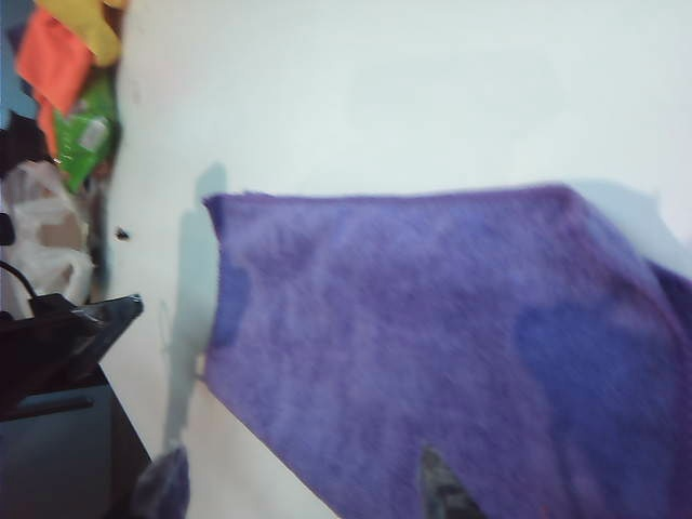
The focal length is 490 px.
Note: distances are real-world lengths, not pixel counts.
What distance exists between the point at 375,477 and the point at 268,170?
0.637ft

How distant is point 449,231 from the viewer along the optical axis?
0.622 feet

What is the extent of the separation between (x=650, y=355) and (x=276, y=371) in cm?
21.3

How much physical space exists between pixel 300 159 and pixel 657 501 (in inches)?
8.89

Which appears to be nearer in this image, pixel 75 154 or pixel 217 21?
pixel 217 21

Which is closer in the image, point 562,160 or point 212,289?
point 562,160

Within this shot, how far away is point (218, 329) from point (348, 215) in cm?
17.6

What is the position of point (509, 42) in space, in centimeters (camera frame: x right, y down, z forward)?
(5.4, -7.4, 17.1)

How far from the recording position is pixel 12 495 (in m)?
2.86

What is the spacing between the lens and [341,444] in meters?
0.23

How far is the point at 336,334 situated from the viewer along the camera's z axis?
25.0 cm

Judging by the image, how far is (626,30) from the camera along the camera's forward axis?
140mm

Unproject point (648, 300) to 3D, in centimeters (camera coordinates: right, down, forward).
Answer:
(7.9, 1.1, 13.3)

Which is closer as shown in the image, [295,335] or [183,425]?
[295,335]

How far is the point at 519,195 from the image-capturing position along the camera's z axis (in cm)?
16.7

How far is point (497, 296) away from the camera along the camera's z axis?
0.555 feet

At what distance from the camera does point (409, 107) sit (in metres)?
0.21
